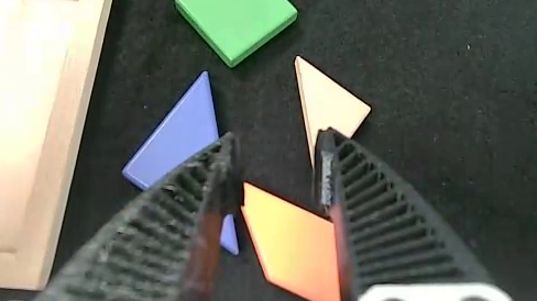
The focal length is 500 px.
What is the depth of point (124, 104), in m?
0.188
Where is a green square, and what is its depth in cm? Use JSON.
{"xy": [234, 8], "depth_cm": 19.7}
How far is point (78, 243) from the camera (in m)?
0.168
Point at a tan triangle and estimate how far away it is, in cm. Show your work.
Location: (329, 107)
Edge pixels: (303, 111), (362, 101)
Span in the image = √((362 − 303)² + (111 − 101)²) = 60 px
True span ≈ 2.3 cm
Distance from the camera = focal length × true span ÷ span in the image = 500 × 2.3 ÷ 60 = 19.2 cm
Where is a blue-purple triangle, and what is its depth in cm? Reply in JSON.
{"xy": [185, 132], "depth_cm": 17.8}
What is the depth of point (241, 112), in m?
0.191
